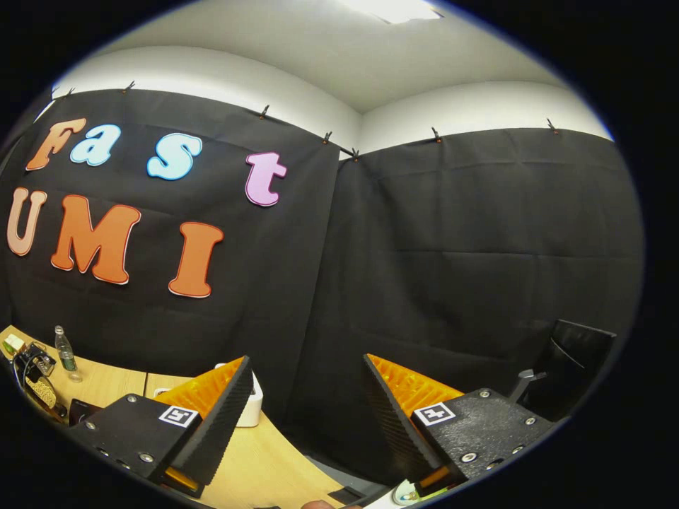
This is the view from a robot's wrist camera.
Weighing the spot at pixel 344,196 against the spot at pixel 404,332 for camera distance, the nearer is the spot at pixel 404,332.
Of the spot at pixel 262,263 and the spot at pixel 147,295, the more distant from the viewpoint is the spot at pixel 262,263.
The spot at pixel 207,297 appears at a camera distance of 69.4 centimetres.
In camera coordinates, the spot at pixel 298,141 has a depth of 90.5 centimetres.
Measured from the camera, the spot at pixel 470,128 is 110.3 centimetres away.
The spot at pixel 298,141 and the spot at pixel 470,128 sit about 116.4 centimetres from each other.
